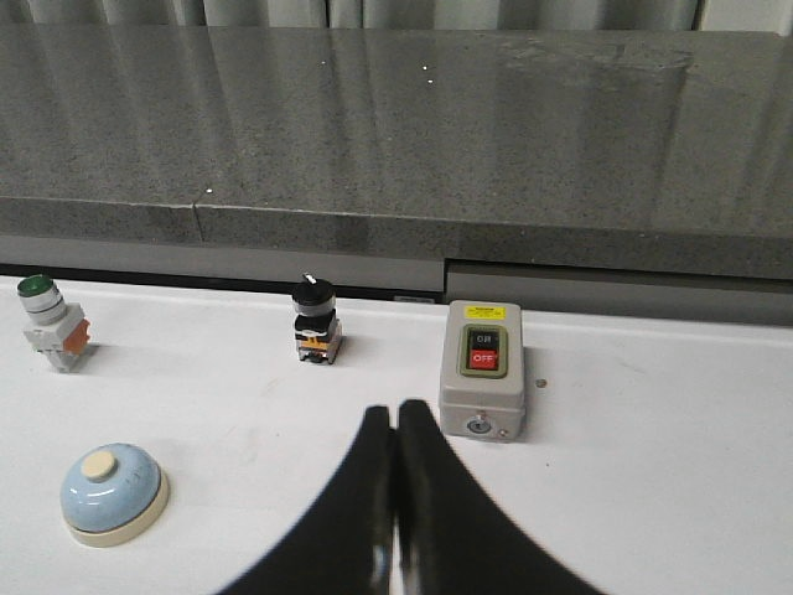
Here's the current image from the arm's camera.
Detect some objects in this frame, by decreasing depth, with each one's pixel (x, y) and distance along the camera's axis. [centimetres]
1. white block with green cap: [57, 329]; 48.1 cm
2. gray box with red switch: [482, 393]; 41.4 cm
3. light blue round button: [110, 485]; 37.7 cm

